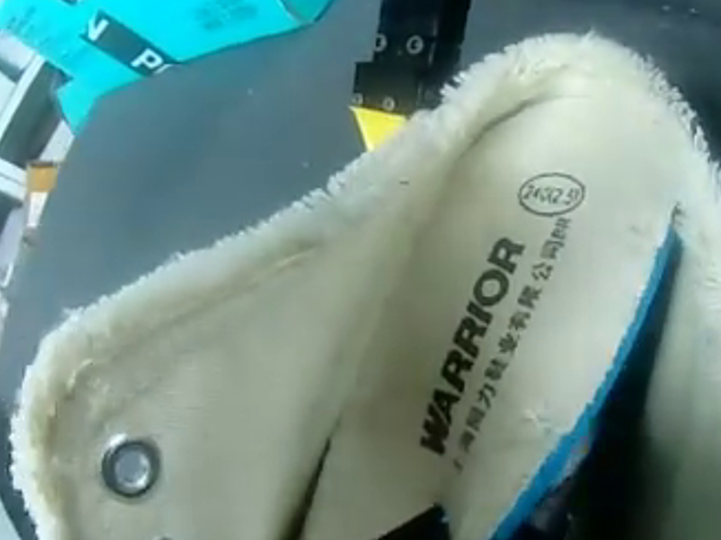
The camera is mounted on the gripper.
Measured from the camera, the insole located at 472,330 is 88 mm away.
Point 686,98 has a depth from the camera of 123 mm.
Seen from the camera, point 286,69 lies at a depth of 227 mm.
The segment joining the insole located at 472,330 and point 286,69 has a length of 191 mm.
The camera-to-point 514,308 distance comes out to 86 mm.
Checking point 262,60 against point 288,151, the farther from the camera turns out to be point 262,60.
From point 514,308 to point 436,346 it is 17 mm.
